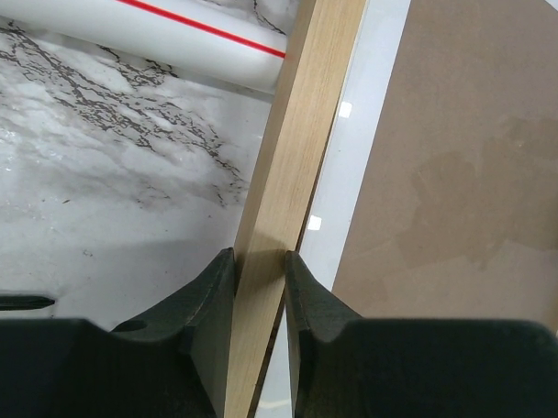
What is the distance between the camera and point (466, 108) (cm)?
Its depth is about 20.1cm.
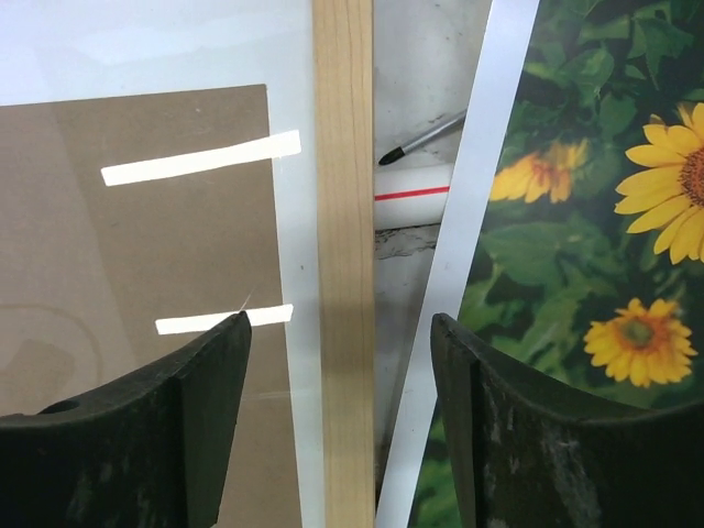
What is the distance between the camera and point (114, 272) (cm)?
Its depth is about 19.1cm.
